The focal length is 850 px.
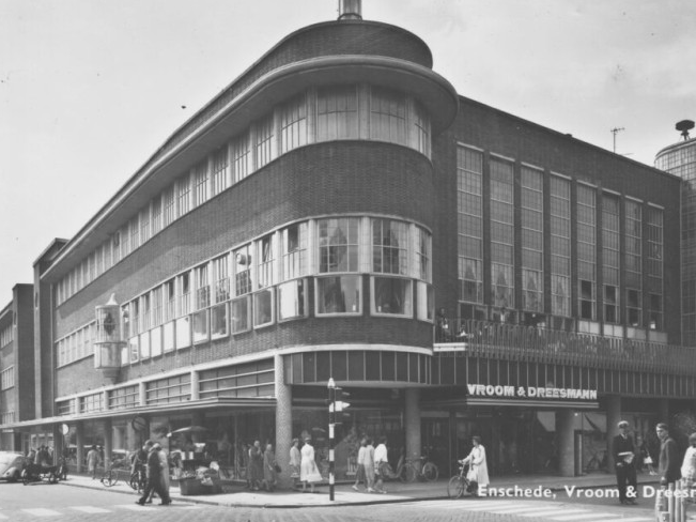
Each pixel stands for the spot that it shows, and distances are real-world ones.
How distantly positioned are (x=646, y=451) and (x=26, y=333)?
190 ft

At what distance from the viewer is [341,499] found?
25.2 m

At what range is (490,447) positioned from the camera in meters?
34.7

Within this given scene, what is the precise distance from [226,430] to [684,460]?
2122 centimetres

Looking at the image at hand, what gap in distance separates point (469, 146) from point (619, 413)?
14.2 metres

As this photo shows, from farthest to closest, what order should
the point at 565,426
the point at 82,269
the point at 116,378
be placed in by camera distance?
the point at 82,269 → the point at 116,378 → the point at 565,426

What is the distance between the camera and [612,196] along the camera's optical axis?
144 ft

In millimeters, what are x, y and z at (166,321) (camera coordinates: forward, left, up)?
(42372, 8979, -2986)

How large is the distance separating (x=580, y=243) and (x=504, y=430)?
38.3ft

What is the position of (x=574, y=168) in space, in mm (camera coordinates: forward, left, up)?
(42103, -11269, 4600)

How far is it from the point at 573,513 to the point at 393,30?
1713 centimetres

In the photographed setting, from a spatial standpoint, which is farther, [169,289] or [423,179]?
[169,289]

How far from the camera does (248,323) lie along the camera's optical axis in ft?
109

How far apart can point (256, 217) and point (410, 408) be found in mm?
9353

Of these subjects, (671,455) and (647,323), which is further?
(647,323)

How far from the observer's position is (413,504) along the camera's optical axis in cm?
2364

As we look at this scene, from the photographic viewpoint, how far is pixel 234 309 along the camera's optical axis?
34.7 metres

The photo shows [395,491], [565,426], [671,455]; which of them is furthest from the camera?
[565,426]

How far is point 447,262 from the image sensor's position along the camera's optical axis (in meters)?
35.8

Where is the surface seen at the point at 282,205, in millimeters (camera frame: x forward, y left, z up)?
(30848, 2352, 1988)

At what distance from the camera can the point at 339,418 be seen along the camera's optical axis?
101ft

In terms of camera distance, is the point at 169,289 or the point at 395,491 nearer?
the point at 395,491

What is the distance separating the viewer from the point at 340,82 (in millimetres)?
29807
